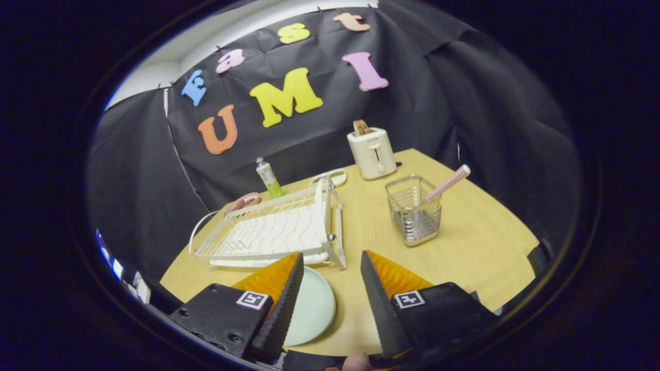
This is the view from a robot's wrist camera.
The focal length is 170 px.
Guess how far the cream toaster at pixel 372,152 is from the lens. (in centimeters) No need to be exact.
51 centimetres

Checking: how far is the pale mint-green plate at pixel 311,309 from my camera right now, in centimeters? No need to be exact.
18 centimetres

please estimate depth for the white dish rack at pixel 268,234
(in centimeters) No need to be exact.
43 centimetres

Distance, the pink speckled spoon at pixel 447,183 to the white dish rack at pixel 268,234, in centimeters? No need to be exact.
45 centimetres

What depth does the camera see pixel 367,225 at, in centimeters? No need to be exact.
35 centimetres

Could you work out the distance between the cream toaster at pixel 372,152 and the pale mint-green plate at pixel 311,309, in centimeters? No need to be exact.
50 centimetres

